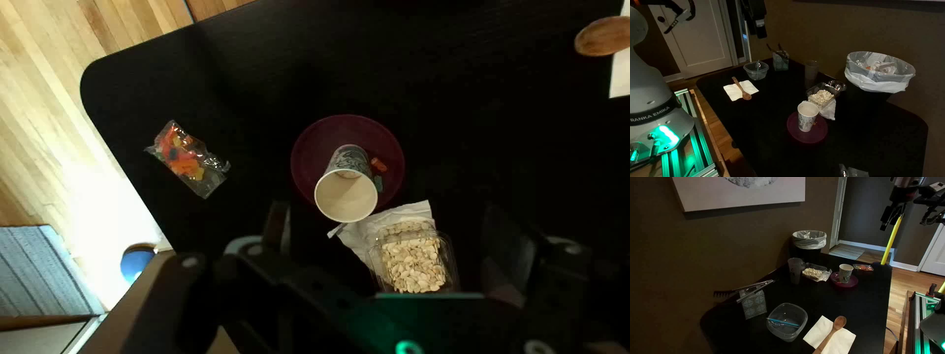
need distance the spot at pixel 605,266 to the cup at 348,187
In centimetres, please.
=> 47.6 cm
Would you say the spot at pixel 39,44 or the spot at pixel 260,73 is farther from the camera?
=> The spot at pixel 39,44
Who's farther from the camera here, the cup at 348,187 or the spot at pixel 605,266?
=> The cup at 348,187
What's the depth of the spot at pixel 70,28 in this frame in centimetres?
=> 137.6 cm
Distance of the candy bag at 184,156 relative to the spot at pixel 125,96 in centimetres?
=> 13.4 cm
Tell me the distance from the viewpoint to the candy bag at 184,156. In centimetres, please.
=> 62.6 cm
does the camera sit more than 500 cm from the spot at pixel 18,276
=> No
